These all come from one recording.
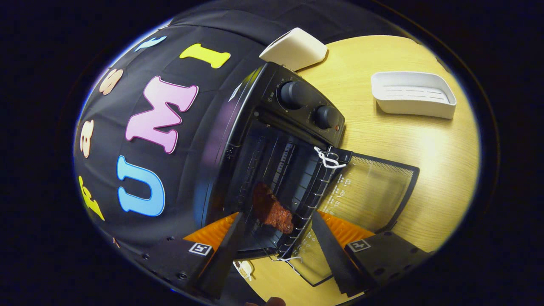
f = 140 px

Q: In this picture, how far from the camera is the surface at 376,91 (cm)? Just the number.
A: 15
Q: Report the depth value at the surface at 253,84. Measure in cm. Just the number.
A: 12
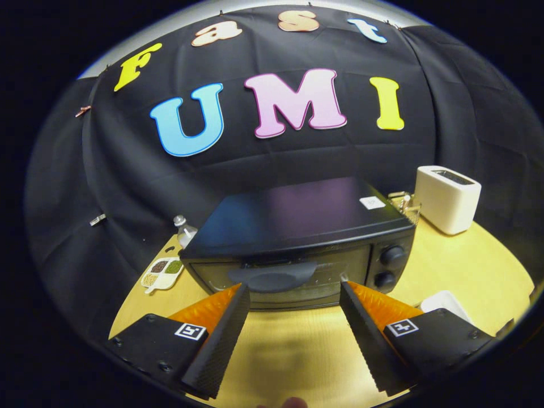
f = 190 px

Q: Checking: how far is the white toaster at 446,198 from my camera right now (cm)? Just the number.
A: 32
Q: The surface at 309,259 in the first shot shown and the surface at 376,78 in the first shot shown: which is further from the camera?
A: surface at 309,259 in the first shot shown
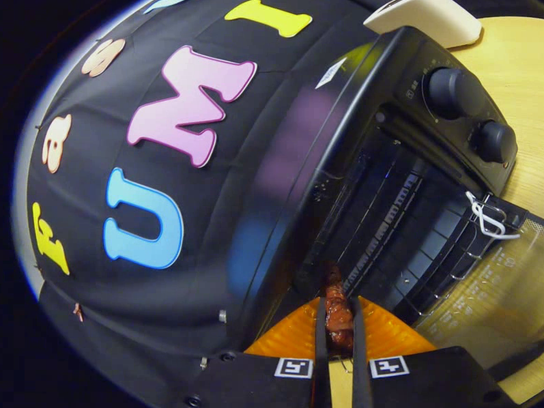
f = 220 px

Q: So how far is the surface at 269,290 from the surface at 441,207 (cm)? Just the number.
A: 20
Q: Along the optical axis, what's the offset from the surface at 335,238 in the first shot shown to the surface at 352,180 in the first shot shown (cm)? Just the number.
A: 12
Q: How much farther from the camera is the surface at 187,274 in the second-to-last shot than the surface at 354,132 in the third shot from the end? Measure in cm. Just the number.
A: 23
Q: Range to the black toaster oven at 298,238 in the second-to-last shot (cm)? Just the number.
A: 21
